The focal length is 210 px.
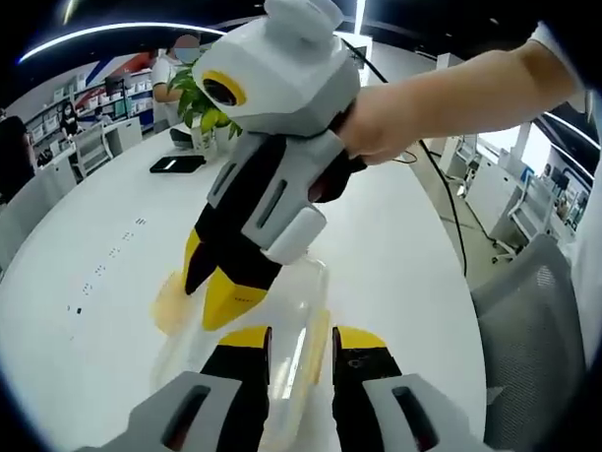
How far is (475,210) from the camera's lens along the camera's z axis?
201.1 centimetres

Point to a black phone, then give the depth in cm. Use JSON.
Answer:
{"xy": [175, 164], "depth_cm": 48.1}

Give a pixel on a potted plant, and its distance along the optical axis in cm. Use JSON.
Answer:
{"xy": [203, 100], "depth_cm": 41.7}

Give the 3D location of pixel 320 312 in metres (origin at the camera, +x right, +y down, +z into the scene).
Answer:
(0.022, 0.098, 0.221)

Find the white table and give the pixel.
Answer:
(90, 243)

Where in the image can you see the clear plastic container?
(311, 292)

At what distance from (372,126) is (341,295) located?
0.656 ft

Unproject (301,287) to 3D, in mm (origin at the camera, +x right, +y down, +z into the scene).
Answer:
(0, 75, 249)

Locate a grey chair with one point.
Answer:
(542, 322)

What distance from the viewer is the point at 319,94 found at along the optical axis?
75 mm

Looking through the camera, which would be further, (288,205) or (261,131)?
(261,131)

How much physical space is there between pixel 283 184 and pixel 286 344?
6.62 inches

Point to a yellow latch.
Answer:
[171, 304]

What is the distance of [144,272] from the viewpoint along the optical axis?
9.07 inches

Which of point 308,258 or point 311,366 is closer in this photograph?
point 311,366

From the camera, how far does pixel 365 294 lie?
244mm

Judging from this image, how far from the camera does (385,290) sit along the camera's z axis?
0.25m

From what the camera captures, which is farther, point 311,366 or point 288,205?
point 311,366

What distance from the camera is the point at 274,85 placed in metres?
0.07

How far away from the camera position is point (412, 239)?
334 mm

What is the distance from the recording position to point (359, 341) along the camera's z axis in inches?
3.61

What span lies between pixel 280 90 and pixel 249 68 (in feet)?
0.06

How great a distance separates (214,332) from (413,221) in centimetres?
39.7
